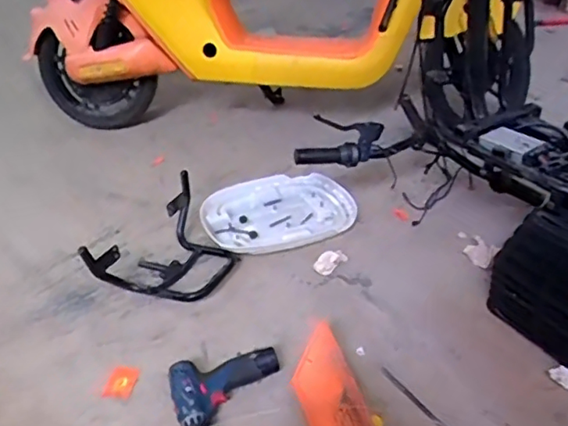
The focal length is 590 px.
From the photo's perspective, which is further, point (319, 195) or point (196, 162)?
point (196, 162)

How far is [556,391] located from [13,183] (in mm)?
1375

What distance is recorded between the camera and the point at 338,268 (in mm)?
1283

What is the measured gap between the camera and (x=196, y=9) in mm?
1531

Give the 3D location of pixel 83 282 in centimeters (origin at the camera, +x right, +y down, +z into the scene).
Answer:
(-42.5, 14.8, 125.2)

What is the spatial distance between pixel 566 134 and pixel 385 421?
0.642m

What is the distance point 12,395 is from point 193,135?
868 mm

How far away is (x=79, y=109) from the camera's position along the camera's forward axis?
5.974 feet

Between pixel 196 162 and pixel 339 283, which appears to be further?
pixel 196 162

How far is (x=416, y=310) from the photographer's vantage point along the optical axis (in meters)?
1.195

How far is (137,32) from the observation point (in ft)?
5.332

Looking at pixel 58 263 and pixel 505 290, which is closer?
pixel 505 290

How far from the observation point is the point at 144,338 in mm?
1132

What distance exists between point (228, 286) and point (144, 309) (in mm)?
174

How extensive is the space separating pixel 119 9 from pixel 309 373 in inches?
44.81

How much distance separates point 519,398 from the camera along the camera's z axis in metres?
1.008

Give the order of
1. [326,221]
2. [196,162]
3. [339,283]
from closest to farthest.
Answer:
[339,283] < [326,221] < [196,162]

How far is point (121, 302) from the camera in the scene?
3.962 ft

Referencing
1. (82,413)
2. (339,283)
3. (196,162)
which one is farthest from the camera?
(196,162)

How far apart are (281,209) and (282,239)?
113 mm

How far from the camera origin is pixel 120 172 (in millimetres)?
1642

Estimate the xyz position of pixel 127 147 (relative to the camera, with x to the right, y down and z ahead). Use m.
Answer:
(-0.472, -0.198, 1.780)

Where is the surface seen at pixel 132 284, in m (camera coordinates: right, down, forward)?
(-0.314, 0.147, 1.220)
